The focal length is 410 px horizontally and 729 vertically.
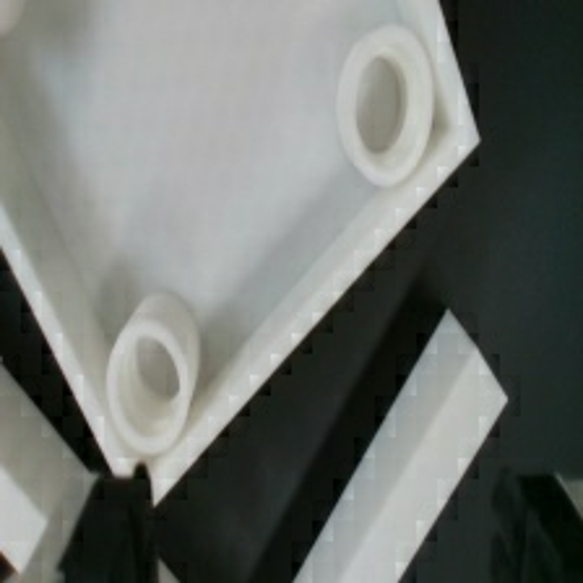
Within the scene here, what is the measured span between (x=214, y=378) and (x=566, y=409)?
0.576 ft

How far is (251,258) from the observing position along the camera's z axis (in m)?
0.187

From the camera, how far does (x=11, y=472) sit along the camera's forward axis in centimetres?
17.3

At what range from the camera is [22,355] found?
0.626 feet

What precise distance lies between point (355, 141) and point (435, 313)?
0.068 metres

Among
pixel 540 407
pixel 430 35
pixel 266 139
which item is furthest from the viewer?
pixel 540 407

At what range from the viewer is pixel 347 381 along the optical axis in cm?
20.0

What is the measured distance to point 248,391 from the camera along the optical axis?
0.172 metres

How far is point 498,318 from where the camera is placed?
199 millimetres

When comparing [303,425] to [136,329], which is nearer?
[136,329]

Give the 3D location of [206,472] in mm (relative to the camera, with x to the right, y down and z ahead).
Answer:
(-44, 52, 204)

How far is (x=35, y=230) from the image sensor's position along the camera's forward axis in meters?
0.170

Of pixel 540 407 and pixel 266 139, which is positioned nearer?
pixel 266 139

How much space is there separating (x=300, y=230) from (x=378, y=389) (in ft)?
0.194

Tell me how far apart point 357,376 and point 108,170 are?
12.5 cm

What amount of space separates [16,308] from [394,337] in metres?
0.174

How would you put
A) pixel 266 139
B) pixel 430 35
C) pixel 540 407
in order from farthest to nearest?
pixel 540 407 > pixel 266 139 > pixel 430 35

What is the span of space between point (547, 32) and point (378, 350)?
10.8 centimetres

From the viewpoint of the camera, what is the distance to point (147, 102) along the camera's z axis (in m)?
0.176

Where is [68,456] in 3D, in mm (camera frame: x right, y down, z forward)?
(-104, 44, 190)

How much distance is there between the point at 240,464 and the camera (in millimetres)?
204

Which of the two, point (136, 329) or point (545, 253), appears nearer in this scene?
point (136, 329)

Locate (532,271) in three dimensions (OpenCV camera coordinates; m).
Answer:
(0.112, -0.004, 0.196)
